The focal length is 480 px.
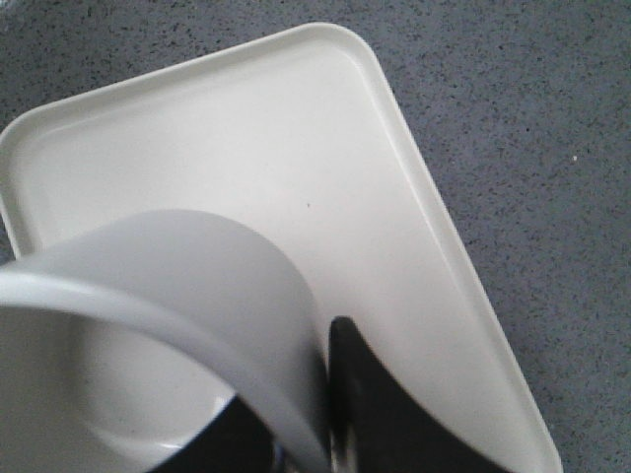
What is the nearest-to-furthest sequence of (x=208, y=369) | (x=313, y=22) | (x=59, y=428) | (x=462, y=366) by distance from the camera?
(x=208, y=369) < (x=59, y=428) < (x=462, y=366) < (x=313, y=22)

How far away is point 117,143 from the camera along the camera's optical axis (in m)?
0.266

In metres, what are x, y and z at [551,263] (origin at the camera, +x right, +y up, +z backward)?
(0.134, -0.021, -0.279)

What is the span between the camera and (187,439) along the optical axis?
0.145 m

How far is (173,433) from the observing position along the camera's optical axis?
5.73 inches

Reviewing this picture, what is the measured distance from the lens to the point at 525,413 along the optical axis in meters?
0.258

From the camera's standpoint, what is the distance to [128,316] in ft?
0.265

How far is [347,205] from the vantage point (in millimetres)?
272

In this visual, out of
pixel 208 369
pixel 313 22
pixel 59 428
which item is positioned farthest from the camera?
pixel 313 22

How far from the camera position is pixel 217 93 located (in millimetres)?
277

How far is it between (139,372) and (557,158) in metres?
0.260

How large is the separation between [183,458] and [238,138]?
22.5 centimetres

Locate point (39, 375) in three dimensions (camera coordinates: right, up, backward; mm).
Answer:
(-74, -39, -128)

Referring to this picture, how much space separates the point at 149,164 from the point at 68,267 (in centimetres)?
18.6

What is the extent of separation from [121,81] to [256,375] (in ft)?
0.793

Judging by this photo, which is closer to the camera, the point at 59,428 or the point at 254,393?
the point at 254,393

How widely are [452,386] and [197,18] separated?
25.3cm

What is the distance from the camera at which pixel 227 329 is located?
0.088 meters

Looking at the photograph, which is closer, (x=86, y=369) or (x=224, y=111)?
(x=86, y=369)

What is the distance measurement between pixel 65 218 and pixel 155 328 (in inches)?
8.03

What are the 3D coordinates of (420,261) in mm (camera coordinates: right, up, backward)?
(57, -20, -269)

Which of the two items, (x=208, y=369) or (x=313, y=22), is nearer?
(x=208, y=369)

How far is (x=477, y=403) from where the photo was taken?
0.845ft
